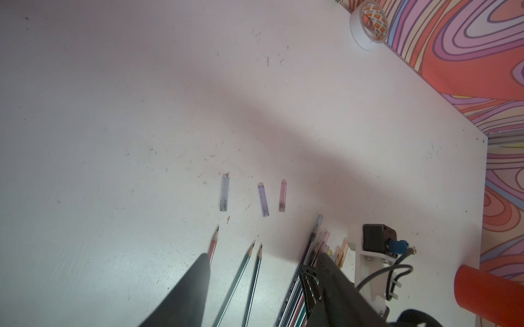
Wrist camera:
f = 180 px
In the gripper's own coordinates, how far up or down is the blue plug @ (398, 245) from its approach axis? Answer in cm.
For the arm to point straight at the blue plug @ (398, 245), its up/down shift in the tool frame is 8.8 centimeters down.
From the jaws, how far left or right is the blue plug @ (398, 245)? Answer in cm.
Something like 15.5 centimeters to the right.
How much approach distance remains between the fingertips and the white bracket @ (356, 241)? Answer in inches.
About 4.1 inches.
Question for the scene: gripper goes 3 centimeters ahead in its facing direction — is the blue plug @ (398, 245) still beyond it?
Yes
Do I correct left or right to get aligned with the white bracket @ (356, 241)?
Right, as far as I can tell.
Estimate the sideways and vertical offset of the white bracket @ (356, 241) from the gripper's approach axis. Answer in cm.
It's 12.0 centimeters to the right and 10.5 centimeters down.
